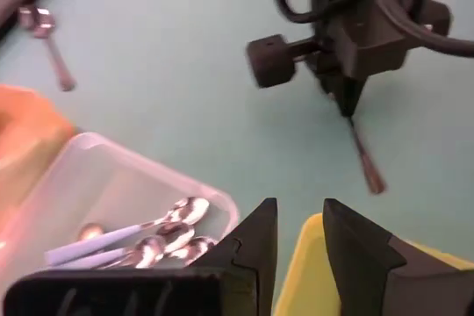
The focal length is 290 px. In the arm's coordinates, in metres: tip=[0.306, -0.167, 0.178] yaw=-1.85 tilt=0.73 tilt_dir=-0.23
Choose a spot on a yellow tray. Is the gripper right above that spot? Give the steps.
Yellow tray: at (309, 298)
Spot straight below the gripper: (295, 249)
Gap right in the image ≈ 0.012 m
Gap up in the image ≈ -0.044 m
Image right, in the arm's axes = (cos(yaw), sin(yaw)) = (cos(-1.85), sin(-1.85)) = (-0.276, -0.961)
Image up, in the arm's axes = (-sin(yaw), cos(yaw)) = (0.961, -0.276)
Move = gap right * image right + gap up * image up = 0.012 * (-0.276, -0.961) + (-0.044) * (0.961, -0.276) = (-0.046, 0.001) m
Target = tip + move = (0.306, -0.167) + (-0.046, 0.001) = (0.260, -0.166) m
Distance to move = sqrt((-0.046)^2 + 0.001^2) = 0.046 m
Lined up (within 0.02 m)? 0.046 >= 0.02, so no
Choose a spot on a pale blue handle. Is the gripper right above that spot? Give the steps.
Pale blue handle: at (71, 251)
Spot straight below the gripper: (295, 249)
Gap right in the image ≈ -0.219 m
Gap up in the image ≈ -0.004 m
Image right, in the arm's axes = (cos(yaw), sin(yaw)) = (cos(-1.85), sin(-1.85)) = (-0.276, -0.961)
Image up, in the arm's axes = (-sin(yaw), cos(yaw)) = (0.961, -0.276)
Move = gap right * image right + gap up * image up = -0.219 * (-0.276, -0.961) + (-0.004) * (0.961, -0.276) = (0.057, 0.212) m
Target = tip + move = (0.306, -0.167) + (0.057, 0.212) = (0.363, 0.045) m
Distance to move = sqrt(0.057^2 + 0.212^2) = 0.220 m
Lined up (within 0.02 m)? 0.220 >= 0.02, so no
